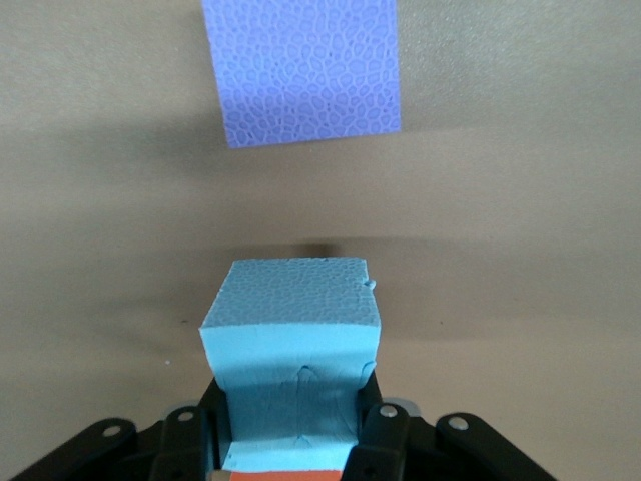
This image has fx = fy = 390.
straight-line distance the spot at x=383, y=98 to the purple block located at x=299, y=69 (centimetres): 3
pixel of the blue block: x=289, y=300
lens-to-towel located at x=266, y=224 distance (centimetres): not in view
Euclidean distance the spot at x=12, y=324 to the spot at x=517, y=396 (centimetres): 32
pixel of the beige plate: not in view
